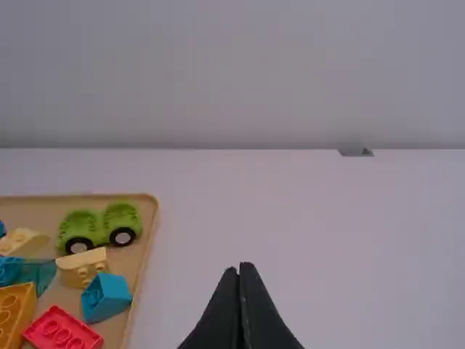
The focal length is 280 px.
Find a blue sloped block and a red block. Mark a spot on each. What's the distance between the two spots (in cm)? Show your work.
Blue sloped block: pixel (107, 296), depth ≈ 25.8 cm
Red block: pixel (63, 331), depth ≈ 24.5 cm
Difference across the image ≈ 4.1 cm
Depth difference = 25.8 - 24.5 = 1.3 cm
Straight-line distance = √(difference across the image² + depth difference²) = √(4.1² + 1.3²) = 4.3 cm
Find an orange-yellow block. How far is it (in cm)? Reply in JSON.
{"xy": [14, 313], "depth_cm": 25.2}
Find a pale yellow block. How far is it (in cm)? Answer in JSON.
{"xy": [83, 267], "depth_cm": 28.2}
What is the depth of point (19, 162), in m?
0.51
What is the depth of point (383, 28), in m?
0.49
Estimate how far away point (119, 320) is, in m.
0.27
